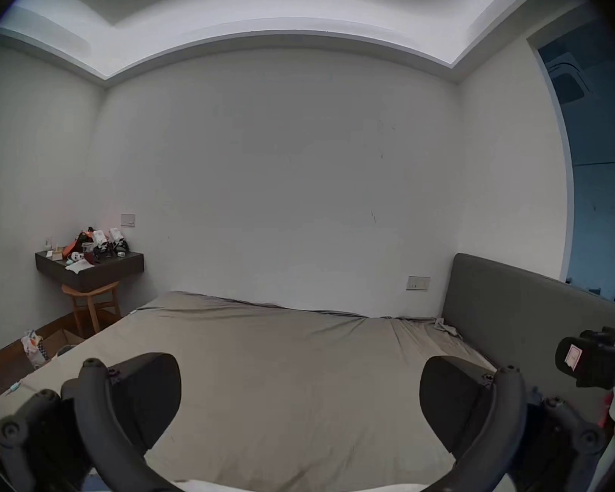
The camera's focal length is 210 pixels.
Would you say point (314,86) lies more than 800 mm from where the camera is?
yes
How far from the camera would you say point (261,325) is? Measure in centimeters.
Point (261,325) sits about 108.4 cm away.
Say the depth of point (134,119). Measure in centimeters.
Looks like 118.5 cm.
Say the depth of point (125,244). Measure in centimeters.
Point (125,244) sits about 127.7 cm away.
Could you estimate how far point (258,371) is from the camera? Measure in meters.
Looks like 0.719 m.
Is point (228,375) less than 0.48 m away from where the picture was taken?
no
